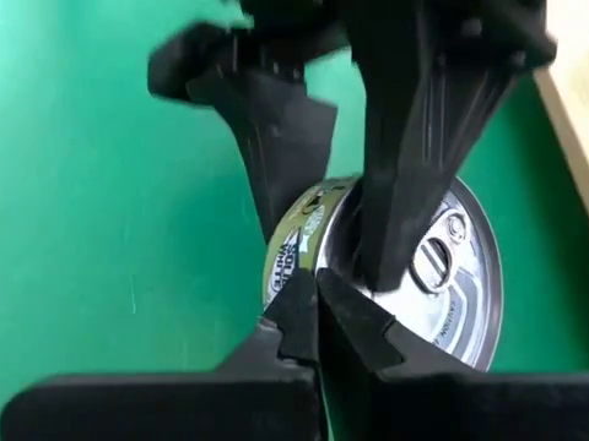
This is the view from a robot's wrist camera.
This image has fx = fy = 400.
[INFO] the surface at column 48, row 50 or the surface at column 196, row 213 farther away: The surface at column 48, row 50.
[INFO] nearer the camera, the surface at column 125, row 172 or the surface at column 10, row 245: The surface at column 10, row 245.
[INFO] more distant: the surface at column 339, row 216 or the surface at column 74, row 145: The surface at column 74, row 145.
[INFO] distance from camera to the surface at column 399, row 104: 4.0in.
